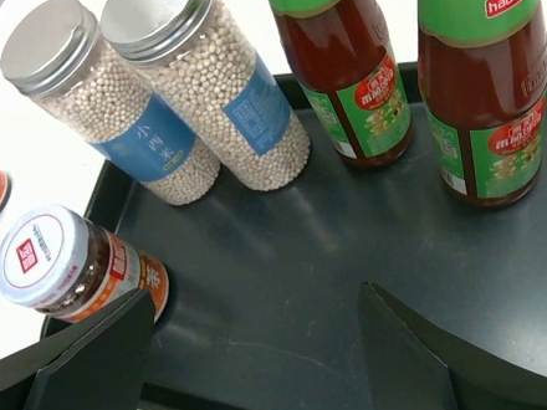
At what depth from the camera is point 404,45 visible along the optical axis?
35.4 centimetres

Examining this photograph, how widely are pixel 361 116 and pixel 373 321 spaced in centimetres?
16.3

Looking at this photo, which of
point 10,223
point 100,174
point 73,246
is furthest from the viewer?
point 10,223

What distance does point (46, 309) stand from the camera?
269 millimetres

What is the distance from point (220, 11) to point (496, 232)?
7.33 inches

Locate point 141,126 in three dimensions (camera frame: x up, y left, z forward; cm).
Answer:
(4.8, 8.0, 29.9)

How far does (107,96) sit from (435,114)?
17.6cm

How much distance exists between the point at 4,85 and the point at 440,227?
0.521m

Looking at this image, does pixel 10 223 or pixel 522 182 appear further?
pixel 10 223

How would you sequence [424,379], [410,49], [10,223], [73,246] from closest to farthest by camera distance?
[424,379] < [73,246] < [410,49] < [10,223]

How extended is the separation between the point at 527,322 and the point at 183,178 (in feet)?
0.753

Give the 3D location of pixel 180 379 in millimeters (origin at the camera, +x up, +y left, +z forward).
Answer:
(-112, 59, 306)

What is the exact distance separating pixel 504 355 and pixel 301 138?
0.583 ft

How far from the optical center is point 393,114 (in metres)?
0.280

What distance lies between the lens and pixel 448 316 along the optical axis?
259 mm

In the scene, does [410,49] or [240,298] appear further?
[410,49]

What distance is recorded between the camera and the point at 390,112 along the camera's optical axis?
27.6 centimetres

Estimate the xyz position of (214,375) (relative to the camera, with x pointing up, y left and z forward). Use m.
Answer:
(-0.106, 0.037, 0.297)

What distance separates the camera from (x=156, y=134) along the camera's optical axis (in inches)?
12.16

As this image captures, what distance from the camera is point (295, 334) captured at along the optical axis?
0.947 feet

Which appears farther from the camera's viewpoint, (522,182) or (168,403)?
(168,403)

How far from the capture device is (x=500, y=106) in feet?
0.652

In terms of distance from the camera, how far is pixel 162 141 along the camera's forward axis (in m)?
0.314
